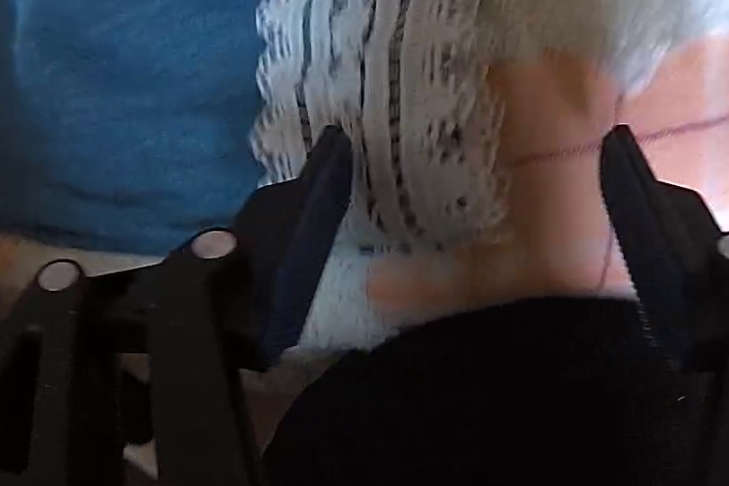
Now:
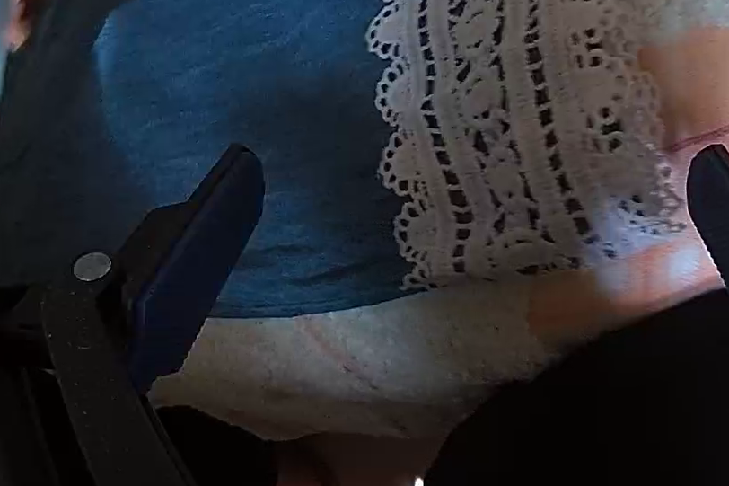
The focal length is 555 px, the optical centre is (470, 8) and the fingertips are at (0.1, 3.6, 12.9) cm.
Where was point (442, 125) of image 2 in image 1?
[310, 109]
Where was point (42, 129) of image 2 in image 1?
out of view
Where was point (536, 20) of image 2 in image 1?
[401, 27]
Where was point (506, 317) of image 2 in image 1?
[348, 289]
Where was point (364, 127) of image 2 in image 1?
[242, 96]
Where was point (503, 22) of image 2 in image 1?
[372, 24]
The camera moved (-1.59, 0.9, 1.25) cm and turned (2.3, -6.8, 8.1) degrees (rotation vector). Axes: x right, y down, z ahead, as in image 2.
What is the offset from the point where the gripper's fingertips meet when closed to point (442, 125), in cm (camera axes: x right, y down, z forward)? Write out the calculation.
Match in image 1: (310, 109)
Lens distortion: too large to triangulate
Depth by eye ~ 13.7 cm
Right of the camera = (x - centre x) * depth / focal length = (442 - 470) * 13.7 / 555 = -0.7 cm
Down from the camera = (y - centre y) * depth / focal length = (125 - 8) * 13.7 / 555 = 2.9 cm
Offset = (right, down, depth) - fingertips = (-0.7, 2.9, 13.7) - (0.1, 3.6, 12.9) = (-0.8, -0.7, 0.8) cm
Between the fingers? maybe
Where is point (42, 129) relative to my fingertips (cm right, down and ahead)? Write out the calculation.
Match in image 1: out of view, so can't triangulate
Depth by eye ~ 21.7 cm
Right of the camera ~ -22.0 cm
Down from the camera ~ 6.2 cm
Offset = (right, down, depth) - fingertips = (-22.0, 6.2, 21.7) - (0.1, 3.6, 12.9) = (-22.1, 2.6, 8.8) cm
Between the fingers? no
